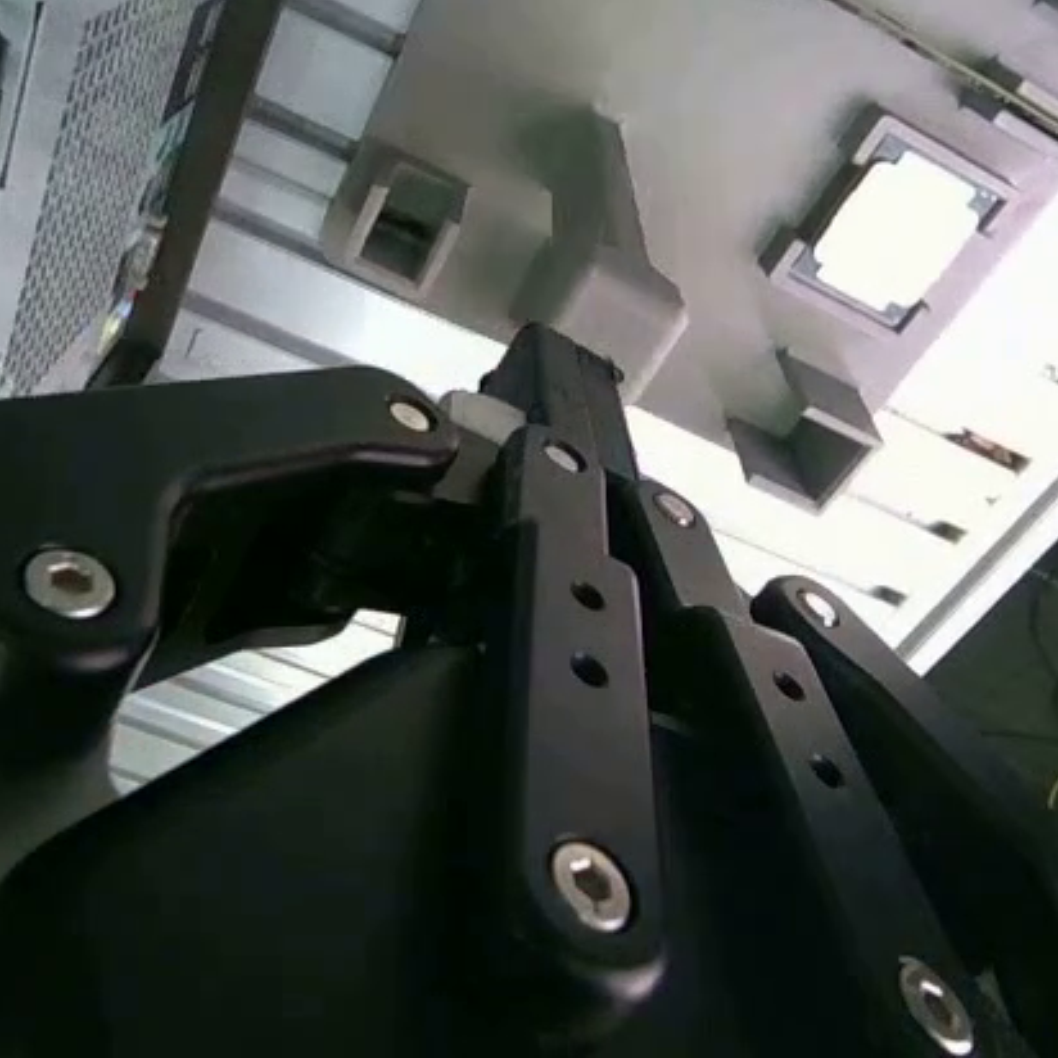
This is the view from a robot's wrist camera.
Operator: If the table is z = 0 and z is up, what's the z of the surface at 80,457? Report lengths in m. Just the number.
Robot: 0.27
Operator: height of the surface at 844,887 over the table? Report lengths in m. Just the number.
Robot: 0.30
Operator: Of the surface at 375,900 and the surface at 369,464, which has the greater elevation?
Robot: surface at 375,900
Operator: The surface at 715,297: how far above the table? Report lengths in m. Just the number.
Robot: 0.00
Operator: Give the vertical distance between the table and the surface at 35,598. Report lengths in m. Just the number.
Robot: 0.29
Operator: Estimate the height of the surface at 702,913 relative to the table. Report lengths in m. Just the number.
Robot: 0.30
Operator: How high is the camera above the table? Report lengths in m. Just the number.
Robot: 0.34
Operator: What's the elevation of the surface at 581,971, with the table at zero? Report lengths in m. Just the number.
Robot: 0.31
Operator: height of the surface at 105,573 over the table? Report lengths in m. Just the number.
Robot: 0.29
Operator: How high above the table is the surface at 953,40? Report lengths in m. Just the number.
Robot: 0.00
